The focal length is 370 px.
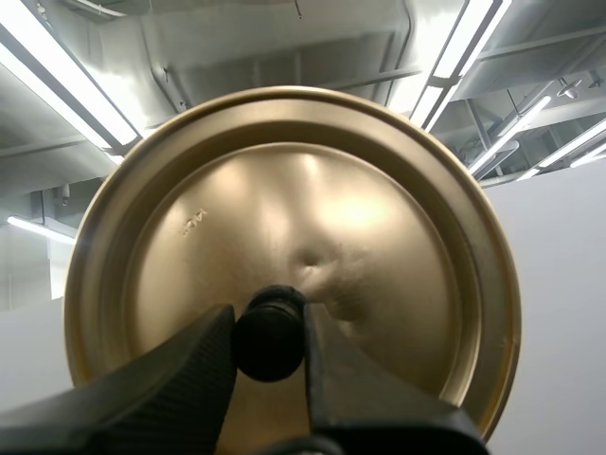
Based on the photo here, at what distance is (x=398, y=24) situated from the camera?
6.627ft

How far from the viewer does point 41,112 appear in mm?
2117

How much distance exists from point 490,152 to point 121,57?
3.679 m

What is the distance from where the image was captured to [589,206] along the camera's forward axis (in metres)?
0.496

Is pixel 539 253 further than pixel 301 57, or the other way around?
pixel 301 57

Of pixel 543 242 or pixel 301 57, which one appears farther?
pixel 301 57

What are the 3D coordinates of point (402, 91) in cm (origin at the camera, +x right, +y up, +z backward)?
(64.9, 94.3, -255.9)

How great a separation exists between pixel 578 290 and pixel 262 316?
496 mm

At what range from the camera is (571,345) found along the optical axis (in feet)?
1.464

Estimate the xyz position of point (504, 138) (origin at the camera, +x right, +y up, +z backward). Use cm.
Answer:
(206.4, 93.3, -388.4)

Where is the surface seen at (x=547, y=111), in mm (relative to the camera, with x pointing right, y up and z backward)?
(2324, 1127, -3561)

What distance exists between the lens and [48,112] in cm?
212.9

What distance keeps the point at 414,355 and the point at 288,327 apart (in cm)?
6.6

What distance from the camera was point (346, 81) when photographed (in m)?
2.324

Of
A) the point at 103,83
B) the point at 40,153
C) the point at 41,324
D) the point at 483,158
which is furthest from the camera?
the point at 483,158

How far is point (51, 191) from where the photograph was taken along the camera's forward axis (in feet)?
11.204

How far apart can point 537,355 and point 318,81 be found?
2129mm

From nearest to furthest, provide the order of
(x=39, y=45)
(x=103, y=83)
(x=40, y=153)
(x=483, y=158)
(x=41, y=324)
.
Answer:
(x=41, y=324) → (x=39, y=45) → (x=103, y=83) → (x=40, y=153) → (x=483, y=158)

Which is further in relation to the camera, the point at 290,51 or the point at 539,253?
the point at 290,51

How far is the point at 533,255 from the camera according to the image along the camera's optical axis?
1.581 feet

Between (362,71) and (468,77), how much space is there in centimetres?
88.5

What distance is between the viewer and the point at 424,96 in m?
2.411

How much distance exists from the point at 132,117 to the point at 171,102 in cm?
26.4
